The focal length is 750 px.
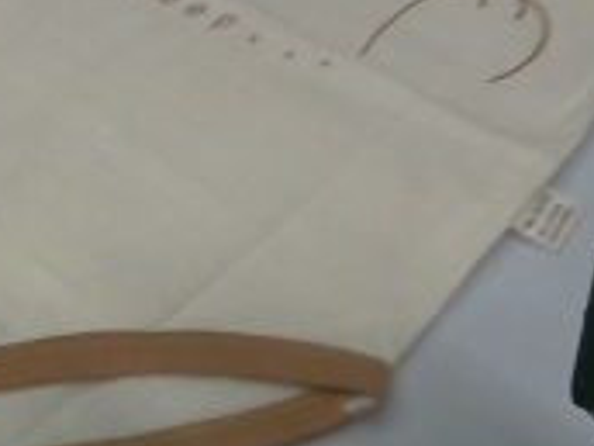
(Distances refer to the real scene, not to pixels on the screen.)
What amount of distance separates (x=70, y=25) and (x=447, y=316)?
0.171m

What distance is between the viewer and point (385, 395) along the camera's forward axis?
0.176 metres

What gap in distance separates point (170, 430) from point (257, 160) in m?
0.089

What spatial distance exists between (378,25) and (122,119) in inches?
3.89

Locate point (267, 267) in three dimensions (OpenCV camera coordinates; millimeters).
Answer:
(-8, 12, 198)

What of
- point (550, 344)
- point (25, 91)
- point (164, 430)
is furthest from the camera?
point (25, 91)

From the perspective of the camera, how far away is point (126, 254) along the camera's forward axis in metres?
0.199

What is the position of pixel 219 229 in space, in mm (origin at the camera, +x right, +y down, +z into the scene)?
(-22, 2, 206)

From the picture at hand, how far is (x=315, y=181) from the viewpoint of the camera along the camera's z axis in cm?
22.0

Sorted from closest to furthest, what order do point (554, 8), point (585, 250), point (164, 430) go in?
point (164, 430) → point (585, 250) → point (554, 8)

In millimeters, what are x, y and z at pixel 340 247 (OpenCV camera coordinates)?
(11, 6, 204)

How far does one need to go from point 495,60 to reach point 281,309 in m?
0.125

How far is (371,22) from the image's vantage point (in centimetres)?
27.6

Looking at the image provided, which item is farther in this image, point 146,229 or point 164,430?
point 146,229

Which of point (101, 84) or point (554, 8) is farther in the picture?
point (554, 8)

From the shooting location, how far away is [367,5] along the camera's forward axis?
0.282 m

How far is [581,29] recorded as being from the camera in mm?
276

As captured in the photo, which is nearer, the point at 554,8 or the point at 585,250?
the point at 585,250

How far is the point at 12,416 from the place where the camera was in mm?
165

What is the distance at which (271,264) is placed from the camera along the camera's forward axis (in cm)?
19.9

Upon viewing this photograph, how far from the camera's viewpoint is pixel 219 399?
6.77 inches
